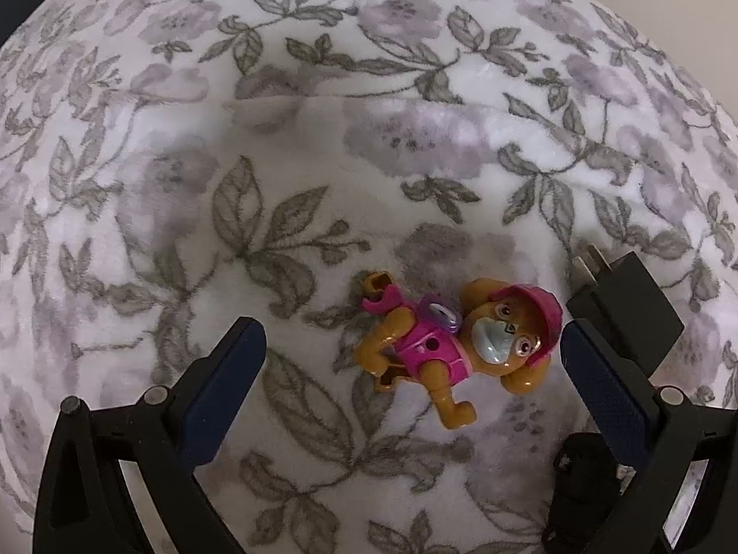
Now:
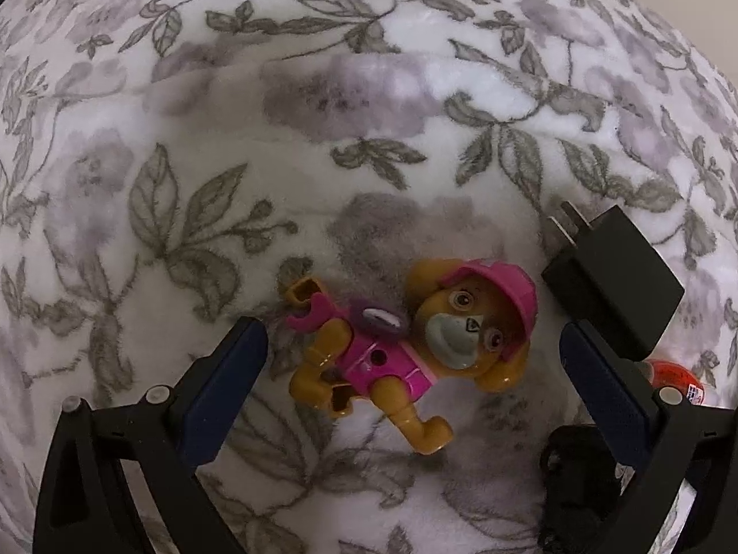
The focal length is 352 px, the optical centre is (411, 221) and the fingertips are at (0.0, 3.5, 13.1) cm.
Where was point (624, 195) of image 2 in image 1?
[641, 243]
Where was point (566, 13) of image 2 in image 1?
[606, 72]
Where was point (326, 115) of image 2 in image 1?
[399, 152]
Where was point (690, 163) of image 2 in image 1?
[703, 218]
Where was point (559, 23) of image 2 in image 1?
[599, 82]
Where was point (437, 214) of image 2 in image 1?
[486, 246]
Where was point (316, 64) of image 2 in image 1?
[392, 107]
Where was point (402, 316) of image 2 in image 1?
[457, 315]
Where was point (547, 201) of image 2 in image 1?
[575, 243]
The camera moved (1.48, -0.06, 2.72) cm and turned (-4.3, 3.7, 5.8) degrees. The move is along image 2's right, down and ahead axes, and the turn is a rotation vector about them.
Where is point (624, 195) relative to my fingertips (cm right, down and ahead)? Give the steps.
Match in image 1: (641, 243)
Lens distortion: too large to triangulate
Estimated depth ≈ 15.5 cm
Right of the camera ≈ 10.8 cm
Down from the camera ≈ -1.3 cm
Offset = (right, down, depth) - fingertips = (10.8, -1.3, 15.5) - (0.0, 3.5, 13.1) = (10.8, -4.8, 2.4) cm
Between the fingers? no
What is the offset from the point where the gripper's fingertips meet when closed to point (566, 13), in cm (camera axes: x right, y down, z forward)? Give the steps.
Match in image 1: (606, 72)
Lens distortion: too large to triangulate
Estimated depth ≈ 20.2 cm
Right of the camera ≈ 11.1 cm
Down from the camera ≈ -14.9 cm
Offset = (right, down, depth) - fingertips = (11.1, -14.9, 20.2) - (0.0, 3.5, 13.1) = (11.1, -18.4, 7.1) cm
Between the fingers? no
